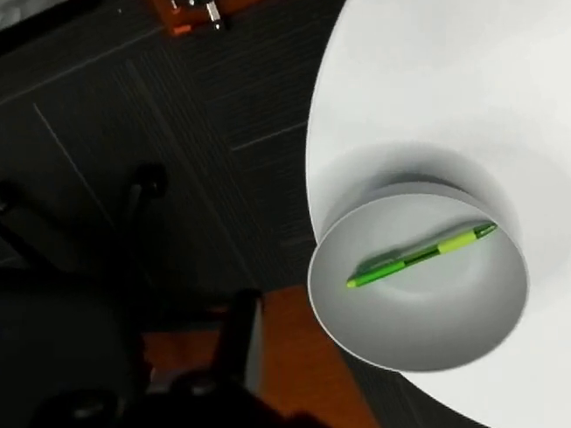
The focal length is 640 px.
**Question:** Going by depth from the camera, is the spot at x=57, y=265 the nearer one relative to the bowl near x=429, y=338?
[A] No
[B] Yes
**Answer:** A

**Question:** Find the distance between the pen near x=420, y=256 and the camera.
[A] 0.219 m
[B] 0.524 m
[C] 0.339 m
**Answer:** B

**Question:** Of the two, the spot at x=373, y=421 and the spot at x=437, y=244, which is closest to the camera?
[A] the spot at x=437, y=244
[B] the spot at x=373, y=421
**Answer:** A

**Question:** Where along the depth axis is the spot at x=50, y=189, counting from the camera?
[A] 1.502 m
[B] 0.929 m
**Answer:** A

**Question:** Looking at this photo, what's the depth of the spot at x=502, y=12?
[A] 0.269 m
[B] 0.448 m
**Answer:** B

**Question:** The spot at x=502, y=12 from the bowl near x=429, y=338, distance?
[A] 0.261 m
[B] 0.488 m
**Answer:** A

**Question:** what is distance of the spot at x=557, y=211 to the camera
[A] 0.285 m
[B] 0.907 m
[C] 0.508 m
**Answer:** C

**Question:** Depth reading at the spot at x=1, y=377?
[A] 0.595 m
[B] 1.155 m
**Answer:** B

